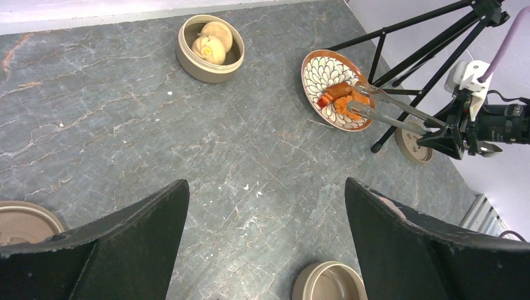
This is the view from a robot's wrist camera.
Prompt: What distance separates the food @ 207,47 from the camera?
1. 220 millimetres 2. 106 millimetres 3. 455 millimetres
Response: 3

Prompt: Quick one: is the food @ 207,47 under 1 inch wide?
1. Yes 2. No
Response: 2

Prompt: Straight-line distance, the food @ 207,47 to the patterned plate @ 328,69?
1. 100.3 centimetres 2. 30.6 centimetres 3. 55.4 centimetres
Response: 2

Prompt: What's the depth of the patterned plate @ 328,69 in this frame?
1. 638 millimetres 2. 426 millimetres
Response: 1

